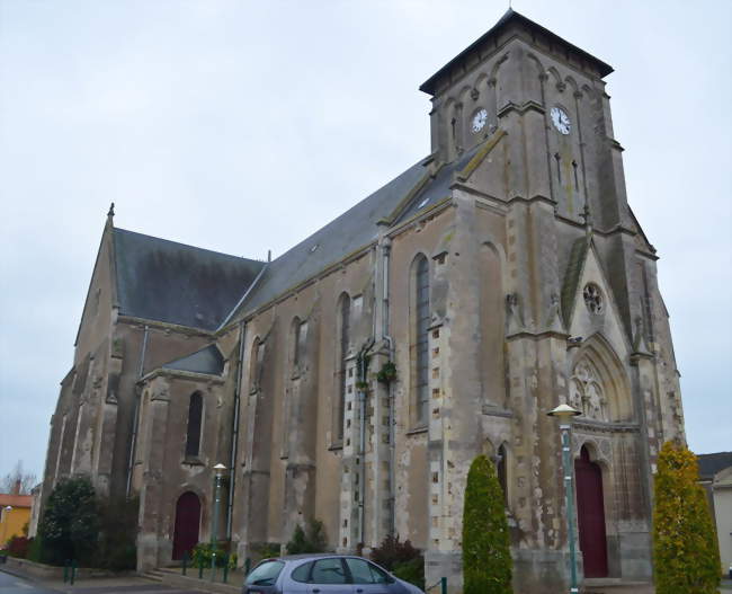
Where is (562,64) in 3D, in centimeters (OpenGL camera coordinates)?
(715, 844, -2603)

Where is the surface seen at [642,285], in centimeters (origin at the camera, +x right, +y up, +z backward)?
(979, 40, -2536)

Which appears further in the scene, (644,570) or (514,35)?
(514,35)

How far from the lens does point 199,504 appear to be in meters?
29.9

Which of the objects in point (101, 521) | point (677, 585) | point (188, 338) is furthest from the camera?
point (188, 338)

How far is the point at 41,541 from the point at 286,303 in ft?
44.7

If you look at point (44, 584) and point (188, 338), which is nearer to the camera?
point (44, 584)

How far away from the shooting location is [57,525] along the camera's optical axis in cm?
2673

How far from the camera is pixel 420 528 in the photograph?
65.3 feet

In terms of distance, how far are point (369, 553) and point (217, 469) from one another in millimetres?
5737

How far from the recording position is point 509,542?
17.7m

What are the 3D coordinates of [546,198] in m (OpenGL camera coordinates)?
(5.65, 3.06, -22.38)

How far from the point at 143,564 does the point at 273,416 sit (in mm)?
7323

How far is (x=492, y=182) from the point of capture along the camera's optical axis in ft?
73.9

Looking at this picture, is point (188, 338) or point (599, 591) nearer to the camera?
point (599, 591)

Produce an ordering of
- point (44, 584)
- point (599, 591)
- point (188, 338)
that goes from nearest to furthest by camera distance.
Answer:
point (599, 591) → point (44, 584) → point (188, 338)

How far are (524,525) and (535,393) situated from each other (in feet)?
11.7

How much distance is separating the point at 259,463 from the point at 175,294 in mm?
11939

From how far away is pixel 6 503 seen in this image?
2441 inches

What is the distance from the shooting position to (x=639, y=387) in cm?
2250

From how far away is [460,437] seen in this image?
743 inches

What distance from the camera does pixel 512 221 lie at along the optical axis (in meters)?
22.1

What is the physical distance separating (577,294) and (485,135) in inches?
274
